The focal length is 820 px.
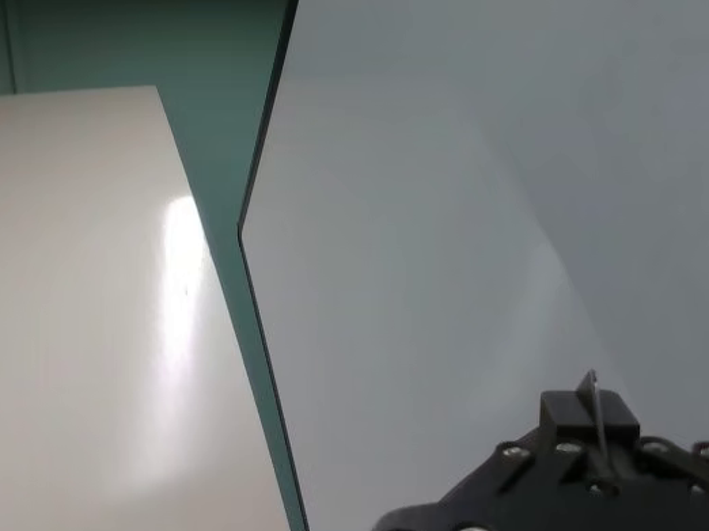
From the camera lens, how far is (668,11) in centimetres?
26.5

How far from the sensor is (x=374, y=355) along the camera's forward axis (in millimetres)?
584

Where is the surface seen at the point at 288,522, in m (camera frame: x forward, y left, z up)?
(1.260, 0.101, -0.393)

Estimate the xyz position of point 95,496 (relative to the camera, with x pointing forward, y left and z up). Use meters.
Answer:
(1.197, 0.372, -0.333)

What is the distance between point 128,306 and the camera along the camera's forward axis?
1.433 meters

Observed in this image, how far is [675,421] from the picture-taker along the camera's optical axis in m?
0.287

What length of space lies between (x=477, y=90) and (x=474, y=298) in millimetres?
104

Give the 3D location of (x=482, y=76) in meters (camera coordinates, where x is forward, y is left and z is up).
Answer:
(0.383, -0.060, 0.088)

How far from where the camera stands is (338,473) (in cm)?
72.7

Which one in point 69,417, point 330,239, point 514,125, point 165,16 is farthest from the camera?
point 165,16

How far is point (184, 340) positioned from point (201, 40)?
2.967ft

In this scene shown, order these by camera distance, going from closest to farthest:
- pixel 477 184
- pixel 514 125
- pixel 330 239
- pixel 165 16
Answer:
pixel 514 125
pixel 477 184
pixel 330 239
pixel 165 16

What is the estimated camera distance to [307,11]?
615 millimetres

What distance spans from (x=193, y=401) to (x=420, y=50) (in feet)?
3.270

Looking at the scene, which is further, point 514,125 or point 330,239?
point 330,239

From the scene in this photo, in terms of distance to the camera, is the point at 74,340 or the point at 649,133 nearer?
the point at 649,133

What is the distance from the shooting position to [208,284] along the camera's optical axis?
1499 millimetres

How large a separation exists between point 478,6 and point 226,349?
3.613 ft

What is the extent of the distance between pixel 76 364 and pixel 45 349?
0.058 meters

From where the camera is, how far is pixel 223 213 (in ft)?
5.973

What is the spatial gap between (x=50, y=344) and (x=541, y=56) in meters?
1.184

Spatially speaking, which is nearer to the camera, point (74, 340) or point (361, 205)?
point (361, 205)

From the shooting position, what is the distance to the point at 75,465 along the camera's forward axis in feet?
4.009
